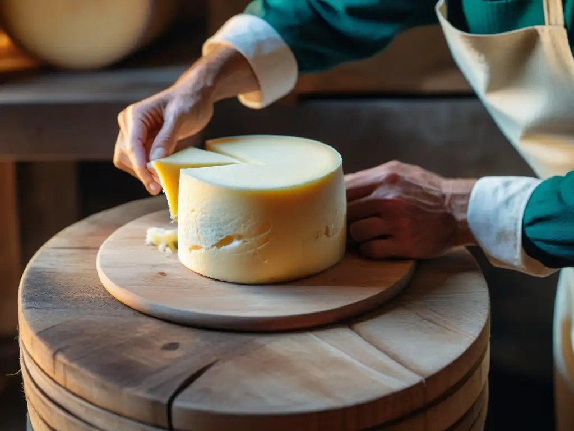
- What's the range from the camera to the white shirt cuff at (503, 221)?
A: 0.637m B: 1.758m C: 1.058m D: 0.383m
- C: 1.058m
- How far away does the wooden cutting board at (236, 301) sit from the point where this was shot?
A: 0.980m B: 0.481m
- A: 0.980m
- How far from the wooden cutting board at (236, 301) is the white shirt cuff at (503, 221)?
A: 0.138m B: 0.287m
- B: 0.287m
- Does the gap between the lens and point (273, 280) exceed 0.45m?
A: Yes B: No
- A: Yes
